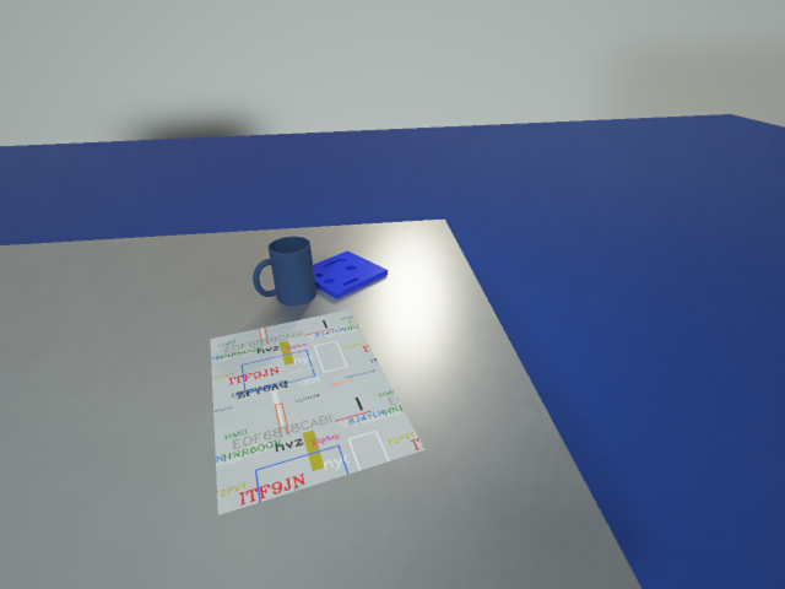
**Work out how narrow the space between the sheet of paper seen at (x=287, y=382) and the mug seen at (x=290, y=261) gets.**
~4 centimeters

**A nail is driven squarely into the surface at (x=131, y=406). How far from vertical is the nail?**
~0 degrees

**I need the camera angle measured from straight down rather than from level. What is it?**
~59 degrees

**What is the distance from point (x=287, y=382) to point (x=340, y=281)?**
~24 centimeters

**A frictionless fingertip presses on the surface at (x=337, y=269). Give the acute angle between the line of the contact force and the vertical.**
~4 degrees

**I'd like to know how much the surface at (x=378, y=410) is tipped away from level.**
~0 degrees

